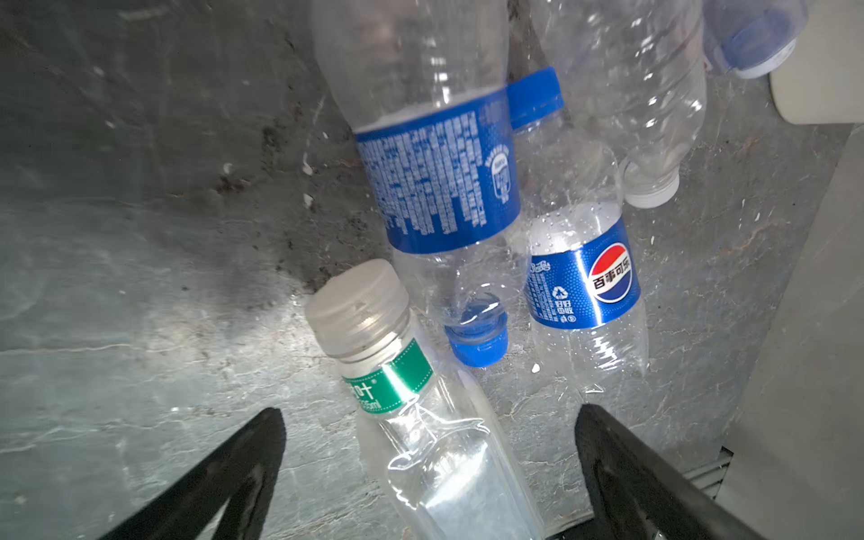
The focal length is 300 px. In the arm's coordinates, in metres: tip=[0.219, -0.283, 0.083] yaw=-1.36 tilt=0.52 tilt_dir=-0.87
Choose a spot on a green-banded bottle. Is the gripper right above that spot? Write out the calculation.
Green-banded bottle: pixel (388, 374)
Where the gripper would land: (396, 377)
Gap right in the picture ≈ -0.003 m
Gap up in the picture ≈ 0.002 m
Picture right, in the arm's axes = (cos(yaw), sin(yaw)) = (cos(-1.36), sin(-1.36)) = (0.209, -0.978)
Picture up, in the arm's axes = (-sin(yaw), cos(yaw)) = (0.978, 0.209)
Move = gap right × picture right + gap up × picture up = -0.003 × (0.209, -0.978) + 0.002 × (0.978, 0.209) = (0.001, 0.003) m
Target = tip + move = (0.219, -0.283) + (0.001, 0.003) = (0.220, -0.280) m
Distance to move = √(0.001² + 0.003²) = 0.003 m
Lined up (within 0.02 m)? 0.003 < 0.02, so yes
